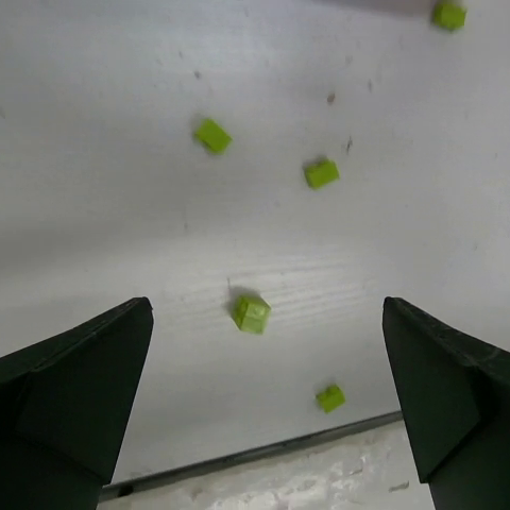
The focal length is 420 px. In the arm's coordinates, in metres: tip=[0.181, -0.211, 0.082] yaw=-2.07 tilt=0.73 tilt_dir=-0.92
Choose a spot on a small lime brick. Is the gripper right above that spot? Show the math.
Small lime brick: at (211, 135)
Going straight down, the gripper lands at: (219, 259)
Error right in the image ≈ -0.003 m
Error up in the image ≈ 0.063 m
Image right, in the arm's axes = (cos(yaw), sin(yaw)) = (cos(-2.07), sin(-2.07)) = (-0.479, -0.878)
Image up, in the arm's axes = (-sin(yaw), cos(yaw)) = (0.878, -0.479)
Move = error right × image right + error up × image up = -0.003 × (-0.479, -0.878) + 0.063 × (0.878, -0.479) = (0.057, -0.028) m
Goal = tip + move = (0.181, -0.211) + (0.057, -0.028) = (0.238, -0.239) m
Length of the move = √(0.057² + (-0.028)²) = 0.064 m
Lined up (within 0.02 m)? 0.064 ≥ 0.02, so no
